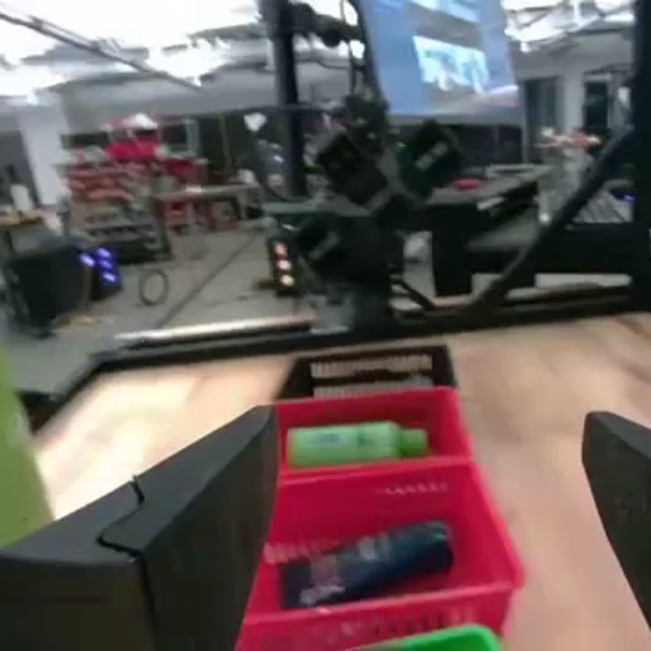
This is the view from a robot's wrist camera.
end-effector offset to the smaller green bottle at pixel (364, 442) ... left: 20 millimetres / down: 131 millimetres / forward: 218 millimetres
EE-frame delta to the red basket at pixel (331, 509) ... left: 38 millimetres / down: 158 millimetres / forward: 187 millimetres
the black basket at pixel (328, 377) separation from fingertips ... 414 millimetres
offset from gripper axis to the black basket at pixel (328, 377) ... left: 57 millimetres / down: 160 millimetres
